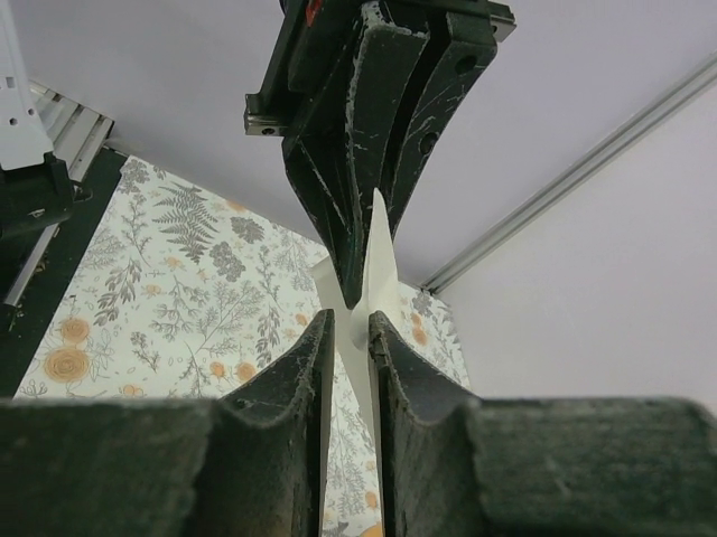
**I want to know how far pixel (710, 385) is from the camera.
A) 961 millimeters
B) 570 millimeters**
B

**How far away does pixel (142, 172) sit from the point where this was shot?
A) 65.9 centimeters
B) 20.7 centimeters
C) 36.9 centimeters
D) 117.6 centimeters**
A

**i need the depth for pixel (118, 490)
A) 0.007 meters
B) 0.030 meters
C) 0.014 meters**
B

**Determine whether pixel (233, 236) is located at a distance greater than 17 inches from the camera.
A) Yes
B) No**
A

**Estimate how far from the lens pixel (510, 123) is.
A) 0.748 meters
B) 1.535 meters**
A

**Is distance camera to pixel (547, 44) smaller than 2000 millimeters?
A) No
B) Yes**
B

